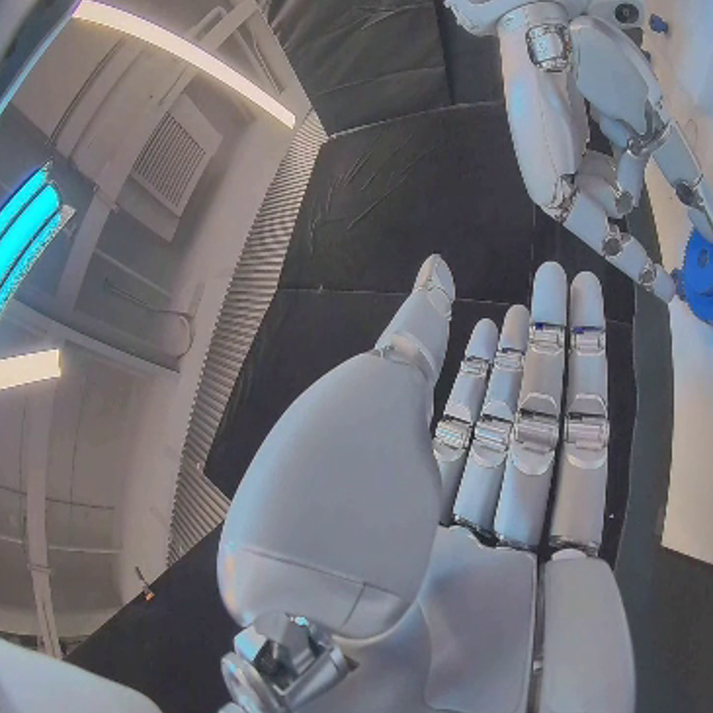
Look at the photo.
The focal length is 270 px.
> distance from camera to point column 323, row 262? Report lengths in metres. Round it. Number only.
1.14
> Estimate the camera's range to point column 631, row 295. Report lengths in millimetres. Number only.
434
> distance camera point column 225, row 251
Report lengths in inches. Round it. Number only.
68
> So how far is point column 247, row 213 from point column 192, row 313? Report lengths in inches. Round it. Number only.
26
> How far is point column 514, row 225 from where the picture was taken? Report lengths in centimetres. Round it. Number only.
68
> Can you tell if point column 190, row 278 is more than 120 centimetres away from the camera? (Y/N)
Y
